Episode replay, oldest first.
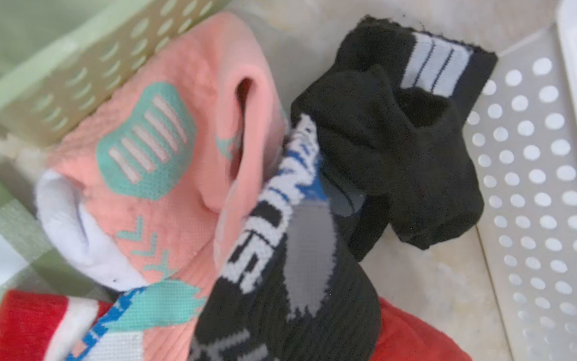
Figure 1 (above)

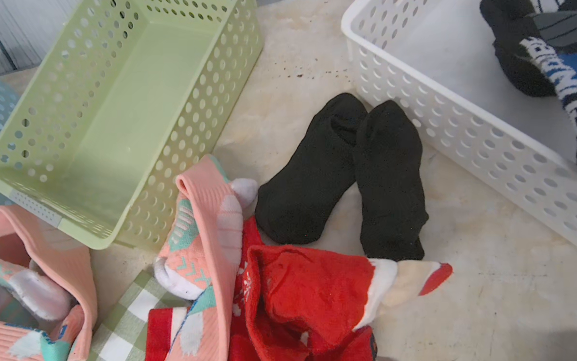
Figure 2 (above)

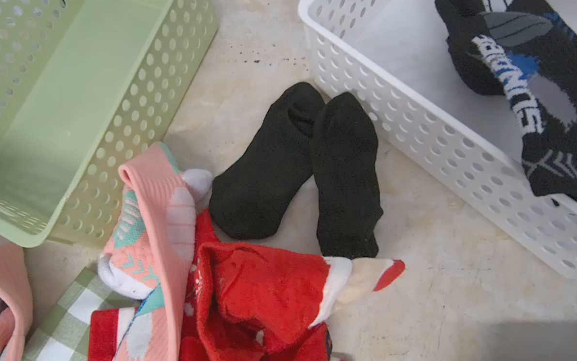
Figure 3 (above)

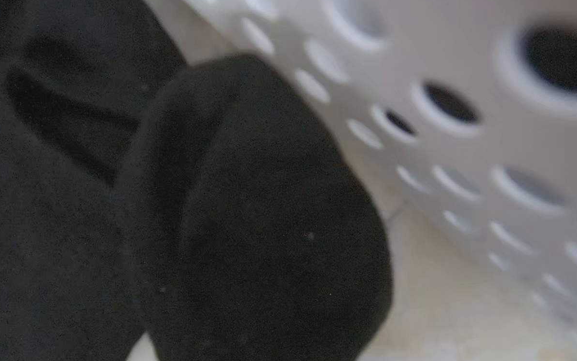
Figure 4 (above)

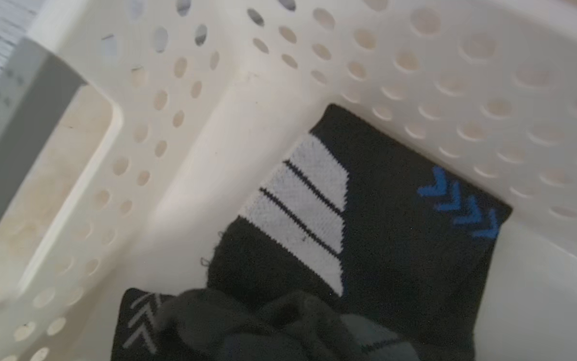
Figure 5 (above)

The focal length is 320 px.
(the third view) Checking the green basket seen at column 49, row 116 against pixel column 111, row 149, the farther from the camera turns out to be the green basket seen at column 49, row 116.
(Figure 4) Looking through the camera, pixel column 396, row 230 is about 10 cm away.
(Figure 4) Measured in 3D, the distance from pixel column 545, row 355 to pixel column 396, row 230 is 6 cm.
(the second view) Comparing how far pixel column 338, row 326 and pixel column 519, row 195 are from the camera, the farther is pixel column 519, row 195.
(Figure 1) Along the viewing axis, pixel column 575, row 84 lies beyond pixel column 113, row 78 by 6 cm.
